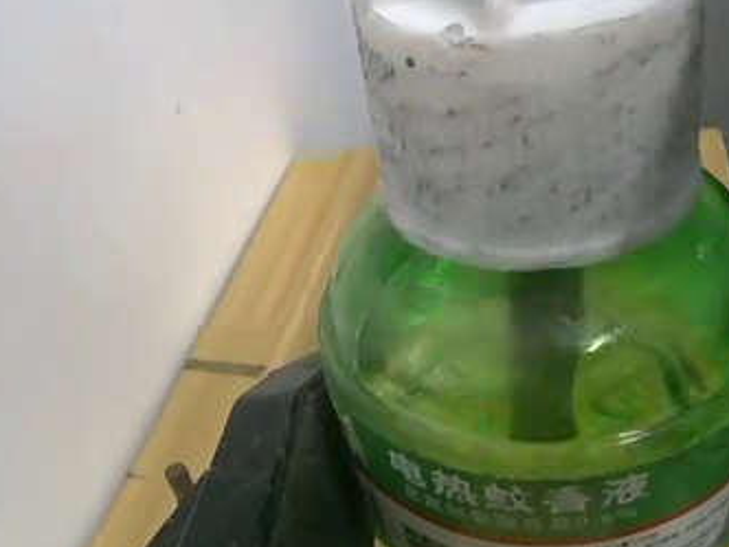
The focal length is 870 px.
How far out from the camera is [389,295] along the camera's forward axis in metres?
0.073

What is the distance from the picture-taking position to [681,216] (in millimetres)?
66

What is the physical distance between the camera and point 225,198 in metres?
0.465

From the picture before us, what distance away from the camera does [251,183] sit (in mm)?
492

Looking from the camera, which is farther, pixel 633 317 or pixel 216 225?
pixel 216 225

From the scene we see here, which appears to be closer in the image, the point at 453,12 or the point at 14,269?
the point at 453,12

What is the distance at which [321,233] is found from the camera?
1.538 ft

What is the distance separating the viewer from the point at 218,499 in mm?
70

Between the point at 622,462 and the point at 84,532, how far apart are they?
12.61 inches

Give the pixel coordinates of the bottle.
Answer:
(543, 400)

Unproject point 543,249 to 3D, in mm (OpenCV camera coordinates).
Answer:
(13, -2, 63)

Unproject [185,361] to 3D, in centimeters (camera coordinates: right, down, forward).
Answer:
(-8.2, 4.2, 42.0)

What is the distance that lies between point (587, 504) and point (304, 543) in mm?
23

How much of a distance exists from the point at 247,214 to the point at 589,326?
1.406ft

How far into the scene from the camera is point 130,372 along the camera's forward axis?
383 millimetres

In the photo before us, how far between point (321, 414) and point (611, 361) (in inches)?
1.11

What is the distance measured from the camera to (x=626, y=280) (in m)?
0.065

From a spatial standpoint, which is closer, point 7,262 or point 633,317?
point 633,317
